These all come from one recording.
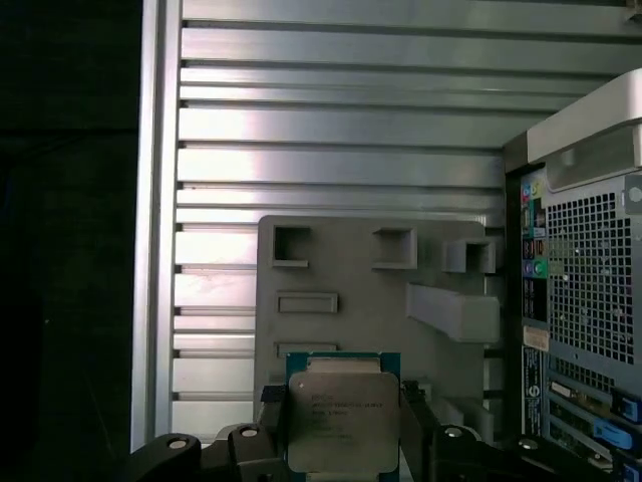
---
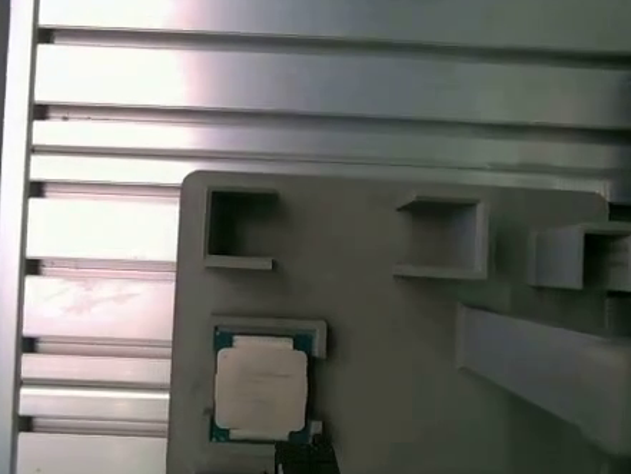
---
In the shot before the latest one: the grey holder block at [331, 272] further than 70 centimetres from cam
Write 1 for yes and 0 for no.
0

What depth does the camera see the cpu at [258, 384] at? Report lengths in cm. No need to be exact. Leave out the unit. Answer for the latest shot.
27

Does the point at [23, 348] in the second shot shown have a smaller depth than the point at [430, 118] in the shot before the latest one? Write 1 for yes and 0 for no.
1

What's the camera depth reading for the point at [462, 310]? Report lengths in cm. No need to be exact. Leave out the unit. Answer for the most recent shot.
29

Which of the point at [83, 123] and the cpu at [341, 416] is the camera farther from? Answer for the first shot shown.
point at [83, 123]

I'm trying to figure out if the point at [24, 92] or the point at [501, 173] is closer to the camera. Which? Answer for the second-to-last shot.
point at [501, 173]

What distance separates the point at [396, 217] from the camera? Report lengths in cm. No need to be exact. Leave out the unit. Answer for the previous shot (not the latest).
39

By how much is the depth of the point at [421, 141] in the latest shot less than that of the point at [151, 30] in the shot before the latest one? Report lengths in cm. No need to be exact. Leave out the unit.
8

